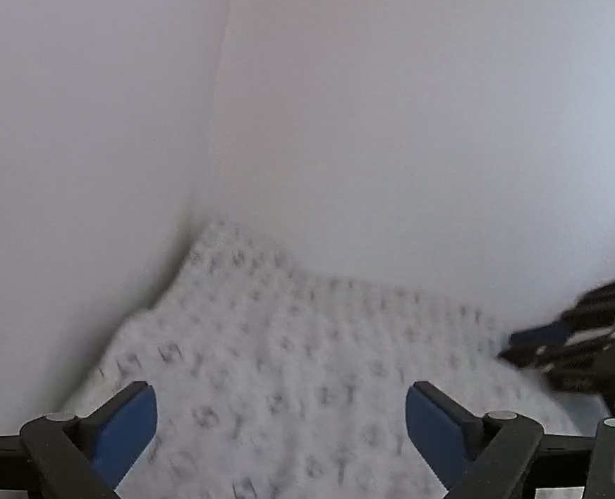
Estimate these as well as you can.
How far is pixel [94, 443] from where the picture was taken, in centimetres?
9.0 centimetres
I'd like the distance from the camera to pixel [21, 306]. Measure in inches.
7.0 inches
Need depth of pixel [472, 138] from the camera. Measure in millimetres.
362 millimetres
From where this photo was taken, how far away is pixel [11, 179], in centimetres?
15.9 centimetres
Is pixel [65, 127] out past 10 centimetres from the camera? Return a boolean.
true
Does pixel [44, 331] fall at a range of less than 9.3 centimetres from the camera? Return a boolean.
false
